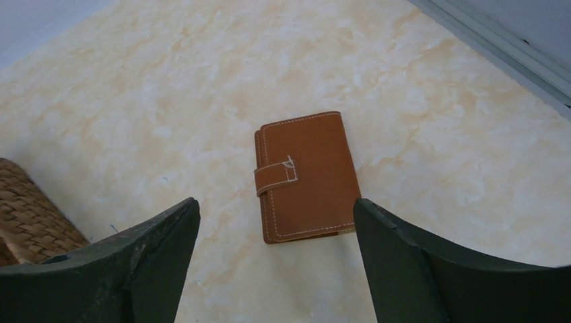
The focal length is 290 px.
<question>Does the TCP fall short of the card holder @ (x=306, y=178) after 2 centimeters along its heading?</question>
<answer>Yes.</answer>
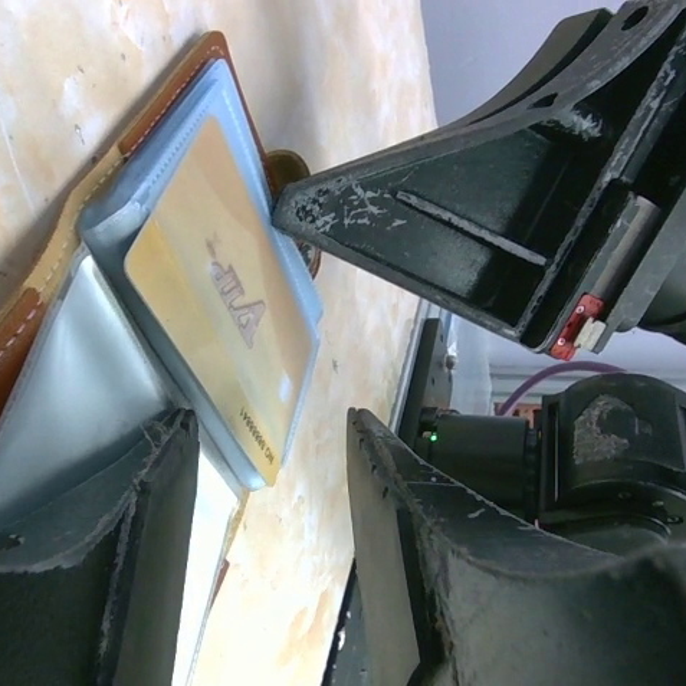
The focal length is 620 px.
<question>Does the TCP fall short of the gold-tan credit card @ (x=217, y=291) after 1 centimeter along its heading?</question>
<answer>Yes.</answer>
